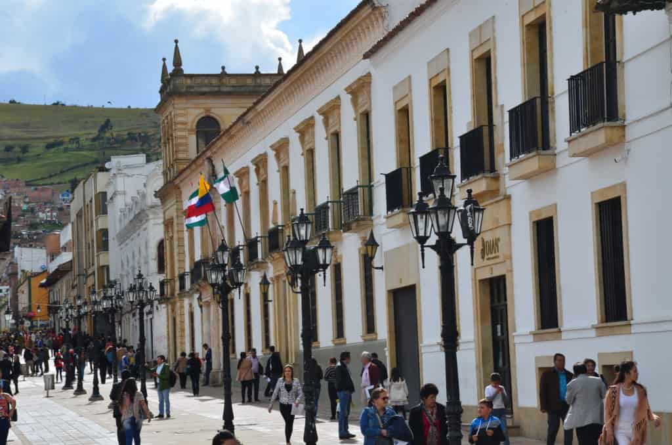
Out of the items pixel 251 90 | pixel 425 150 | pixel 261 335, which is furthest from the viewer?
pixel 251 90

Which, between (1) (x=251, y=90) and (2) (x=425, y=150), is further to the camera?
(1) (x=251, y=90)

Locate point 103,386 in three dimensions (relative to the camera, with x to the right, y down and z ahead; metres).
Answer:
(-8.54, 6.03, 53.44)

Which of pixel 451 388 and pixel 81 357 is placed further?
pixel 81 357

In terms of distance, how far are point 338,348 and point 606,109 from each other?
654 inches

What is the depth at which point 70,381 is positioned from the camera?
53.6 m

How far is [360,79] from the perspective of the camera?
105 ft

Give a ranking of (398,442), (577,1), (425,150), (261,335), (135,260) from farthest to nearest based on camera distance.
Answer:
(135,260), (261,335), (425,150), (577,1), (398,442)

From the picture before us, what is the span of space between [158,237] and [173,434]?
42563 mm

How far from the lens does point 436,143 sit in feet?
89.2

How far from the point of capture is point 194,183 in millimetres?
54688

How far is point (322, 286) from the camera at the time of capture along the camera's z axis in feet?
120

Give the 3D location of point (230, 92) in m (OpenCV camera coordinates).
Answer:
(-4.23, -5.17, 58.12)

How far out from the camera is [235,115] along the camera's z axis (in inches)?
2277

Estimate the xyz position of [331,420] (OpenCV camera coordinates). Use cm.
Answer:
(-10, 412, 3031)

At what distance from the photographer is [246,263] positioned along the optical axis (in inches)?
1759

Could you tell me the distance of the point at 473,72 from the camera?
993 inches

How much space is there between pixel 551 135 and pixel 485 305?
4455 millimetres

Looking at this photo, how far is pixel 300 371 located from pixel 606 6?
24285 mm

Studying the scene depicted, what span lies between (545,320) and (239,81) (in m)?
36.8

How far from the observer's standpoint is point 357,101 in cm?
3284

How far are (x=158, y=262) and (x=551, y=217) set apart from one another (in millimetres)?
49958

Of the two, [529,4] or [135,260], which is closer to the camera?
[529,4]
